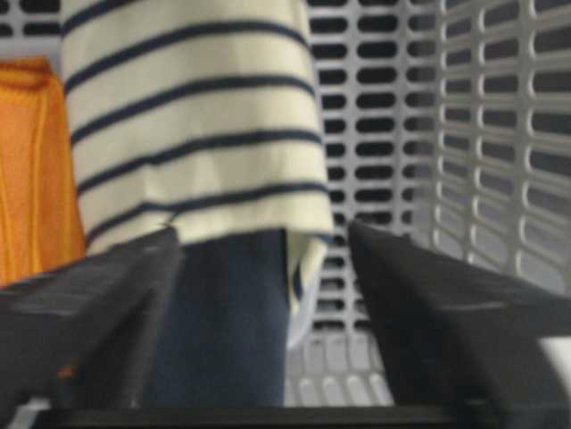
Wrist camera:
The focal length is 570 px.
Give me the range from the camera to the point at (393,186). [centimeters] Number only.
34.8

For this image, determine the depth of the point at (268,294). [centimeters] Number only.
24.4

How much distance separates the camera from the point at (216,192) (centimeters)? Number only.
20.0

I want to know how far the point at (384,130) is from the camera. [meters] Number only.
0.342

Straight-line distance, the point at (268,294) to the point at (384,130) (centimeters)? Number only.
14.7

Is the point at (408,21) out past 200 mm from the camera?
Yes

